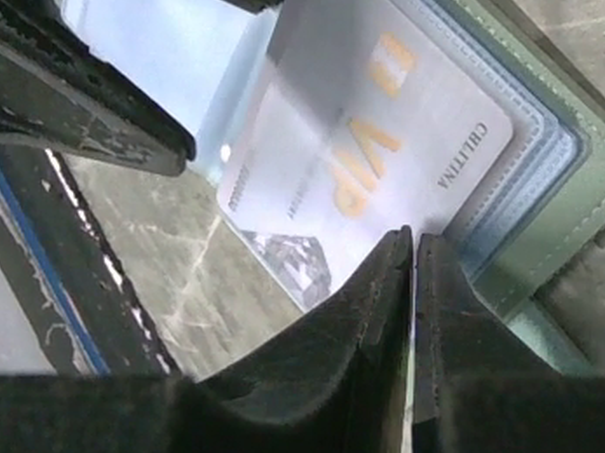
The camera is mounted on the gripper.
The depth of the spot at pixel x=258, y=204 is 7.5 in.
The depth of the spot at pixel x=579, y=263 is 5.3 in.
The depth of the spot at pixel x=35, y=258 is 14.2 in.
The depth of the spot at pixel x=466, y=49 is 5.1 in.
The depth of the spot at pixel x=361, y=323 is 3.8 in.
